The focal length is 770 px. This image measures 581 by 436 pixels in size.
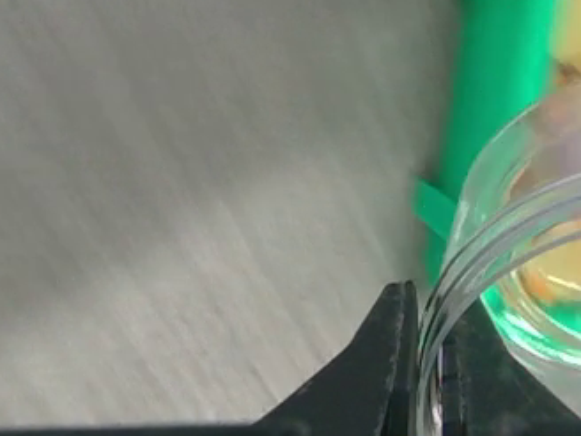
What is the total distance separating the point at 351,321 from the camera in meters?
0.33

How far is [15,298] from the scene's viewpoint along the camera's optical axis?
301 millimetres

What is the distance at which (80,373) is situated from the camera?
312 millimetres

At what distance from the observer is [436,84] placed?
30.5cm

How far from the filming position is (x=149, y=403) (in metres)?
0.32

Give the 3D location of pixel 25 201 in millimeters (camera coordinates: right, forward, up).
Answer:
(-91, 293, 6)

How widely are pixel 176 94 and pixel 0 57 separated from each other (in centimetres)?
5.7

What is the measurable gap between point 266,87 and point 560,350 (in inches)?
6.85

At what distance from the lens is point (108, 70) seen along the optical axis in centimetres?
28.6

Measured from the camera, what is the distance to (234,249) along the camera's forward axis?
1.016 feet

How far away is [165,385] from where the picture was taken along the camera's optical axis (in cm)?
31.9

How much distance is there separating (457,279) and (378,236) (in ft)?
0.65

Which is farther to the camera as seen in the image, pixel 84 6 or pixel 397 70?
pixel 397 70

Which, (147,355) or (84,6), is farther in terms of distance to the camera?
(147,355)

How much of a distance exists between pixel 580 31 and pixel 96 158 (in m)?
0.19

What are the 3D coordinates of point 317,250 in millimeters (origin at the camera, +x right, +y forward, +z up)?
(13, 315, -13)

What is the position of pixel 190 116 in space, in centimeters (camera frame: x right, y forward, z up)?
(-3.5, 29.4, 3.8)

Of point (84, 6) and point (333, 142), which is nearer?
point (84, 6)

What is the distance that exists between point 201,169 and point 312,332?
0.08 metres

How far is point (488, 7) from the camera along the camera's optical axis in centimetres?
27.1

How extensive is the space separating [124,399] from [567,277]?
215 millimetres
